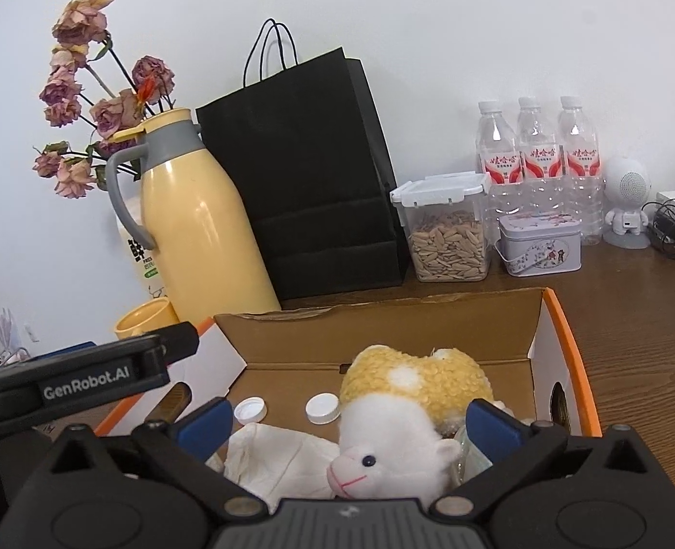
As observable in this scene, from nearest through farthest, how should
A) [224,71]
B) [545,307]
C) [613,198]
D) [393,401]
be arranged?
[393,401] < [545,307] < [613,198] < [224,71]

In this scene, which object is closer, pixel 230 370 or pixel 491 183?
pixel 230 370

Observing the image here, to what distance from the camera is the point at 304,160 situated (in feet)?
1.531

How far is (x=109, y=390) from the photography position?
0.118 metres

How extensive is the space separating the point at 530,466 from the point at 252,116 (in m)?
0.513

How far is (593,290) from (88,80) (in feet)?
3.415

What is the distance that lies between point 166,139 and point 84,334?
0.967 meters

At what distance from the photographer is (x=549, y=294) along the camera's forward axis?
0.751 ft

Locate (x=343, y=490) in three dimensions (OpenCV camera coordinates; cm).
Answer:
(0.2, 10.3, 15.0)

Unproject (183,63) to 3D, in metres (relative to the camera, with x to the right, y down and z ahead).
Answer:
(-0.289, -0.406, 0.548)

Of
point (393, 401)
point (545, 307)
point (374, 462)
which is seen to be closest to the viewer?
point (374, 462)

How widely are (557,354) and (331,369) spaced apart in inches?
8.35

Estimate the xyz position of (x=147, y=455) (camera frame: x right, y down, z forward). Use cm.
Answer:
(-4.5, 4.0, 6.7)

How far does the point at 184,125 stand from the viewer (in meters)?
0.393

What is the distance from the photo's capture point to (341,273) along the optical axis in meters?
0.510

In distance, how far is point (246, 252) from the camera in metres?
0.444

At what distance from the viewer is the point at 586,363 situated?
0.246 metres

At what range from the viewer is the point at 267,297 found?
471 millimetres

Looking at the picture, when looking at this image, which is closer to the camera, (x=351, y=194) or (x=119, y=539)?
(x=119, y=539)

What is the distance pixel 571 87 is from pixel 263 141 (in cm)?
46.6

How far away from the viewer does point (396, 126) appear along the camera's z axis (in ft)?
1.692

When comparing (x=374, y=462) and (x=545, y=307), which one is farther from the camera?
(x=545, y=307)

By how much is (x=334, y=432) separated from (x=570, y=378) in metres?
0.180
